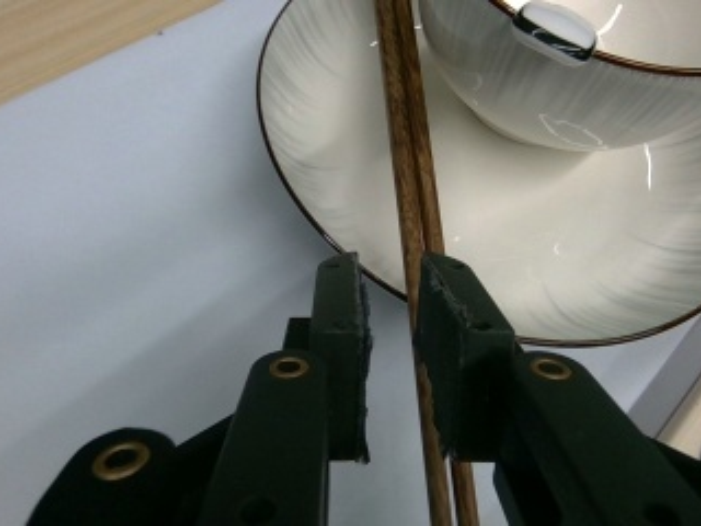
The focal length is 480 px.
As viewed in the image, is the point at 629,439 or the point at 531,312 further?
the point at 531,312

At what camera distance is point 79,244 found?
16.4 cm

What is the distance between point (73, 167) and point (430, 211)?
5.29 inches

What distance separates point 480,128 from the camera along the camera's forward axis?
0.638 feet

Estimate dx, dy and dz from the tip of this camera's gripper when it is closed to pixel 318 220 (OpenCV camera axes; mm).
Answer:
(-19, -21, 38)

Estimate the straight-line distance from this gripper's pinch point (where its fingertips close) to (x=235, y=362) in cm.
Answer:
6.6

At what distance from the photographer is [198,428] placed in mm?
145

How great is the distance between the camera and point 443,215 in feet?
0.585

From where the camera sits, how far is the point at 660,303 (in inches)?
5.86

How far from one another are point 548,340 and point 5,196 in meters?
0.189

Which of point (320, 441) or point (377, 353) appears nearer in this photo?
point (320, 441)

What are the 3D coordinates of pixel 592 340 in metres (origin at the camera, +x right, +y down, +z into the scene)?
(0.069, 0.022, 0.135)

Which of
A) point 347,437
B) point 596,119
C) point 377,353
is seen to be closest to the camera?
point 347,437

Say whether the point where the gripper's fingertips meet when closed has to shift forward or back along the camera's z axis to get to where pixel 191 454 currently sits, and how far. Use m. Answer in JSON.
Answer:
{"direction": "back", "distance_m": 0.048}

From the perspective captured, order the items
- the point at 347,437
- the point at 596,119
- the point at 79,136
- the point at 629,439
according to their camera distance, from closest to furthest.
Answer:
the point at 629,439
the point at 347,437
the point at 596,119
the point at 79,136

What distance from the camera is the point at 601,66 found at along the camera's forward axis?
0.120 metres

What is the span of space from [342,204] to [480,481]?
98 millimetres

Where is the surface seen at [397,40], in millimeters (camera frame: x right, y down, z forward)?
(17, -80, 171)

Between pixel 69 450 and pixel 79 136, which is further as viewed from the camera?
pixel 79 136

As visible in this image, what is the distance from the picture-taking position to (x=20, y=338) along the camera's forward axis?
0.150m

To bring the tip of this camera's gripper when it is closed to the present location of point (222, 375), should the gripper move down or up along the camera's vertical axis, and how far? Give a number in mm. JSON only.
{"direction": "down", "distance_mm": 29}

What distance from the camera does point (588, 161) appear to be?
0.633 feet

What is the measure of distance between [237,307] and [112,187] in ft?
0.218

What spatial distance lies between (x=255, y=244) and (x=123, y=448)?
11.4 centimetres

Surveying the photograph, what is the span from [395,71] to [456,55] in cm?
2.3

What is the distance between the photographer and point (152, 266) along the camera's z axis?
0.536ft

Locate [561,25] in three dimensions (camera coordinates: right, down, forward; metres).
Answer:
(0.043, -0.049, 0.097)
